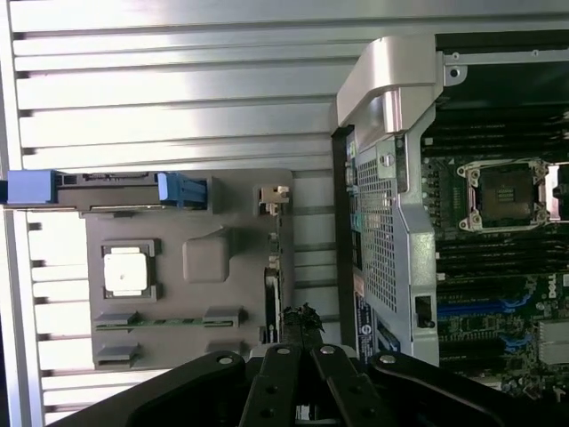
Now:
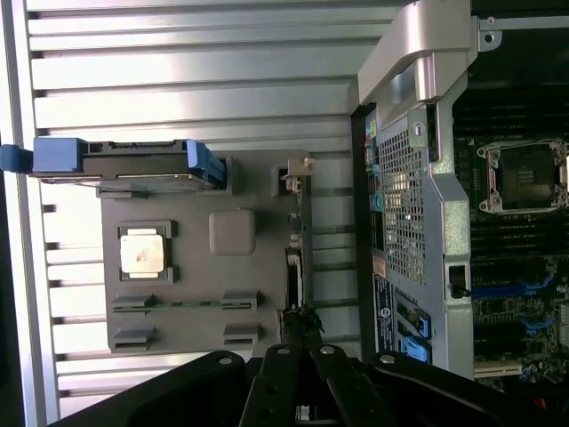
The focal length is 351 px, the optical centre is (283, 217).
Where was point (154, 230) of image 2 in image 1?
[137, 249]
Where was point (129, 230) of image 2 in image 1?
[112, 249]
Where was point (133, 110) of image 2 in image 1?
[118, 129]
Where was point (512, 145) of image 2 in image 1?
[491, 164]
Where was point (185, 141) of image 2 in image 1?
[157, 173]
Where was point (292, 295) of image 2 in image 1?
[270, 317]
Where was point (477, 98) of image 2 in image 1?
[457, 117]
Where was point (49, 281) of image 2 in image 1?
[34, 298]
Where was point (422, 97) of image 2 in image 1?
[390, 129]
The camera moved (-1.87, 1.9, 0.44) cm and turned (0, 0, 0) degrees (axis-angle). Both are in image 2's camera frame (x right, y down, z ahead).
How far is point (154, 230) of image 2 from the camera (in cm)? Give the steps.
In image 1: (137, 249)
Lens distortion: small
With the camera's turn undone = (137, 249) rotated by (0, 0, 0) degrees = (137, 249)
Disparity in y = 249 - 230 = 19 px
Pixels from centre = 249 - 217 = 32 px
Depth = (focal length * move down - pixels from centre * move ahead) / disparity = (351 * 1.9 - 32 * 0.44) / 19 = (666.9 - 14.08) / 19 = 652.82 / 19 = 34.4 cm
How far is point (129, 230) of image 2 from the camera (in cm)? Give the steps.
In image 1: (112, 249)
Lens distortion: small
With the camera's turn undone = (112, 249) rotated by (0, 0, 0) degrees = (112, 249)
Disparity in y = 249 - 230 = 19 px
Pixels from centre = 249 - 217 = 32 px
Depth = (focal length * move down - pixels from centre * move ahead) / disparity = (351 * 1.9 - 32 * 0.44) / 19 = (666.9 - 14.08) / 19 = 652.82 / 19 = 34.4 cm
